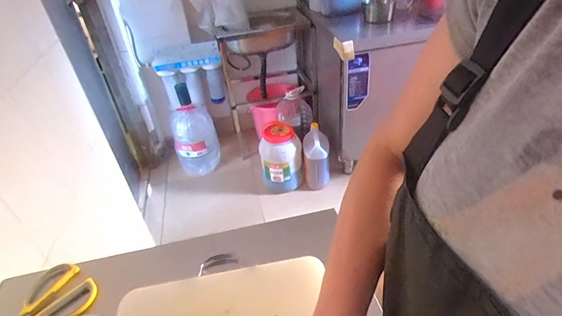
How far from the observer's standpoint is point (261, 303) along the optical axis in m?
0.515

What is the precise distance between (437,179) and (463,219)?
2.6cm

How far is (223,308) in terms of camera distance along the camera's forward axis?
0.516 meters

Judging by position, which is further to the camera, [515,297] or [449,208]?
[449,208]

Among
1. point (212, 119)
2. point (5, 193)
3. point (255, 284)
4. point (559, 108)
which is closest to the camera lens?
point (559, 108)

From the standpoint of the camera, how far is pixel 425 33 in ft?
5.096

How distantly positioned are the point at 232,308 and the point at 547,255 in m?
0.453

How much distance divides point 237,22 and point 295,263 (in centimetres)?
157.1

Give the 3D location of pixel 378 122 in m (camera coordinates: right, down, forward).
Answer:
(0.495, -0.182, 1.811)

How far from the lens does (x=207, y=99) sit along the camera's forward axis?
196.6 centimetres

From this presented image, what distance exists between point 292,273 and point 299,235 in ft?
0.275

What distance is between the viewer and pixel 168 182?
6.494 feet

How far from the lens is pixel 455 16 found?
227 millimetres

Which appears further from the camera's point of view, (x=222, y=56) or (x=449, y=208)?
(x=222, y=56)

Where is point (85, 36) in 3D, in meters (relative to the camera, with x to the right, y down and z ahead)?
(-0.958, -0.593, 1.738)

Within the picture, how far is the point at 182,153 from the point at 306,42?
91.6 centimetres

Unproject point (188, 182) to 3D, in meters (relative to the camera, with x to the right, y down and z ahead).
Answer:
(-0.521, 0.141, 2.004)

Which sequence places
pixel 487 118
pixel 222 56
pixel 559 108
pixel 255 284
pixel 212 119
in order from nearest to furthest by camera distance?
pixel 559 108
pixel 487 118
pixel 255 284
pixel 222 56
pixel 212 119

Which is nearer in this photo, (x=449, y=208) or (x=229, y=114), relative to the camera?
(x=449, y=208)

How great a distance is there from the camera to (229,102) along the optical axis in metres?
2.086

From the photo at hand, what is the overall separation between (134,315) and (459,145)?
1.661 feet

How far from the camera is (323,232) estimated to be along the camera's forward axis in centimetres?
62.1

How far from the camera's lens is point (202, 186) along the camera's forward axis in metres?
1.992
